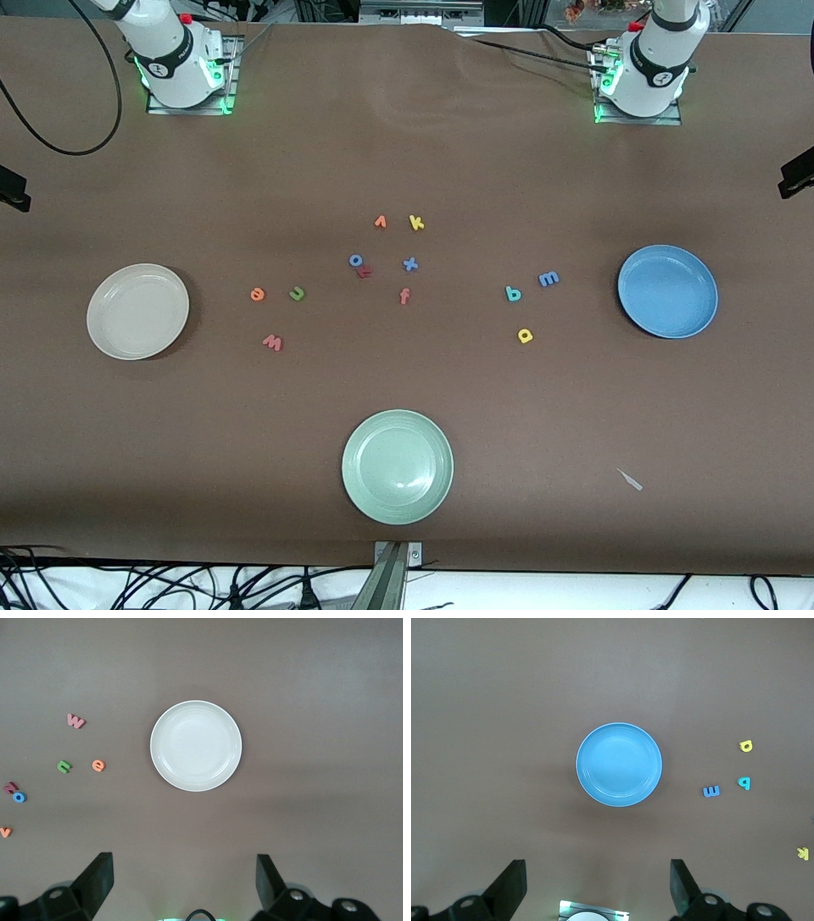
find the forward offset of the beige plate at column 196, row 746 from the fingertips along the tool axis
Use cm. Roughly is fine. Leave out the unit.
39

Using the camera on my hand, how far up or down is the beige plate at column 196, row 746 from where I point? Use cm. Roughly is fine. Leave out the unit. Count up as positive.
7

